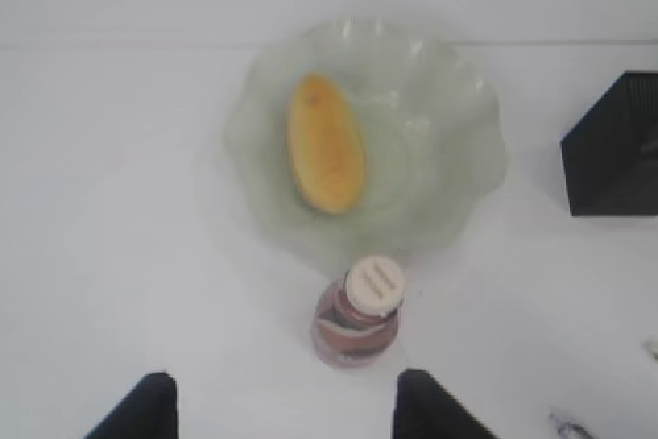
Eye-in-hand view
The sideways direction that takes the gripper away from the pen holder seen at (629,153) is left.
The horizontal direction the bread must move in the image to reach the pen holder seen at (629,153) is right.
